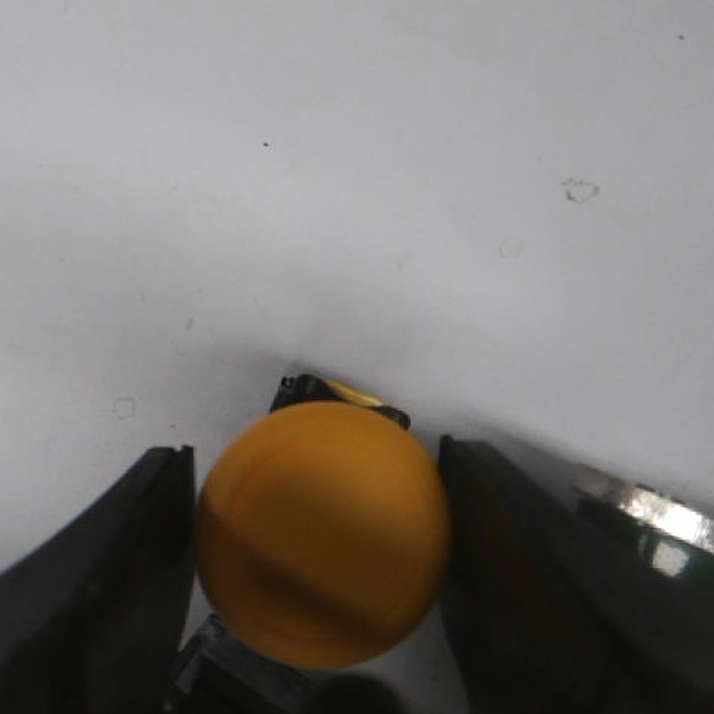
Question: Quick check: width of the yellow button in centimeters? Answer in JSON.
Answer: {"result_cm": 3.8}

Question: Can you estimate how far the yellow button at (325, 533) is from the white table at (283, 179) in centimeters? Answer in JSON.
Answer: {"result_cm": 10.3}

